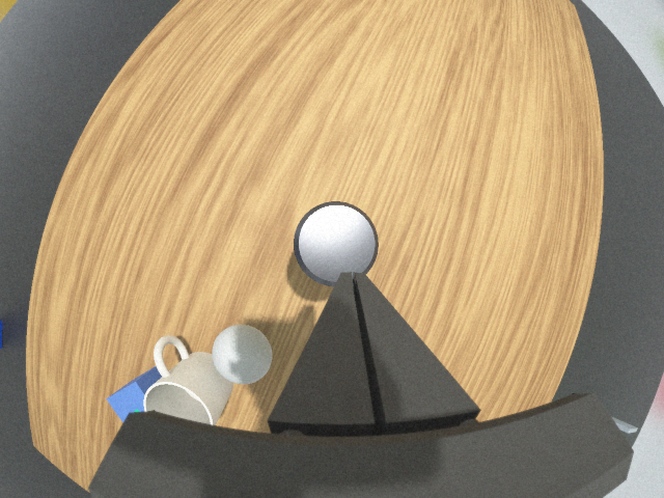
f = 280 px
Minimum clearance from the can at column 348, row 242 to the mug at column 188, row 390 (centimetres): 15.6
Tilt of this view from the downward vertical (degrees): 7
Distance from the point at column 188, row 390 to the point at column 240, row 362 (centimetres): 6.0
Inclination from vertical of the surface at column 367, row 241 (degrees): 90
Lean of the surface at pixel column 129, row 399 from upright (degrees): 90
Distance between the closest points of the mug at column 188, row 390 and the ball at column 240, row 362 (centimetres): 0.6
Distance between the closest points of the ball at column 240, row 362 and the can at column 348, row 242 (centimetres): 8.3
